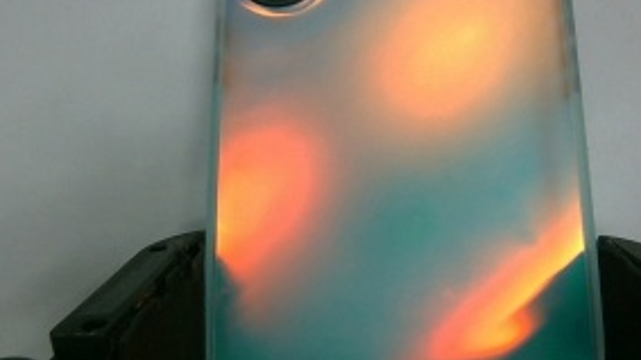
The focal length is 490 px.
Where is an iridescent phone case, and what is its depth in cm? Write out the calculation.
Position in the image: (404, 290)
Opposite edges: (214, 246), (583, 246)
Apparent size = 583 - 214 = 369 px
Actual size ~ 6.8 cm
Depth = focal length * actual size / apparent size = 490 * 6.8 / 369 = 9.0 cm
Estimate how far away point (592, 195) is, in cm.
10.1
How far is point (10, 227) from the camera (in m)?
0.104
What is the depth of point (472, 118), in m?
0.094
